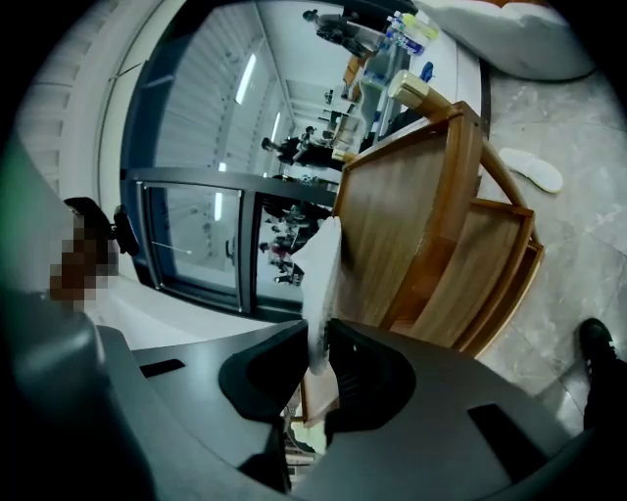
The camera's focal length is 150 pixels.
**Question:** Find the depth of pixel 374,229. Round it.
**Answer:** 6 inches

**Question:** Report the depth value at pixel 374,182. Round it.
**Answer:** 7 inches

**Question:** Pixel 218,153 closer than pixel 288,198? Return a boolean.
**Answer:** false

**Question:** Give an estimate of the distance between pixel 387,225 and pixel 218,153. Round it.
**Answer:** 147 inches

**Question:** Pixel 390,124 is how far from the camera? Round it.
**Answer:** 21 inches

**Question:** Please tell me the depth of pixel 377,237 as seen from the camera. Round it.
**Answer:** 6 inches

